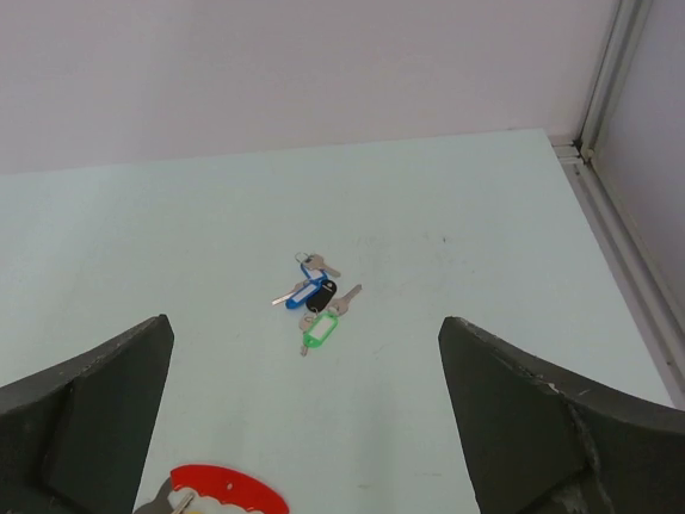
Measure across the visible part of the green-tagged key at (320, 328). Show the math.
Physical size ≈ 4.7 cm
Edge pixels: (306, 346), (333, 314)
Size in pixels = √((333 − 306)² + (346 − 314)²) = 42 px
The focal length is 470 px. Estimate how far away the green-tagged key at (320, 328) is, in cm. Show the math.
Depth = focal length × physical size ÷ size in pixels = 470 × 4.7 ÷ 42 = 52.6 cm
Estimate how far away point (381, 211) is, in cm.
62.0
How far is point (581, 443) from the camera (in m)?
0.073
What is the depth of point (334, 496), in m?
0.389
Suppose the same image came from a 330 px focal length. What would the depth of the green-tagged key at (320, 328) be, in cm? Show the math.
Depth = focal length × physical size ÷ size in pixels = 330 × 4.7 ÷ 42 = 36.9 cm
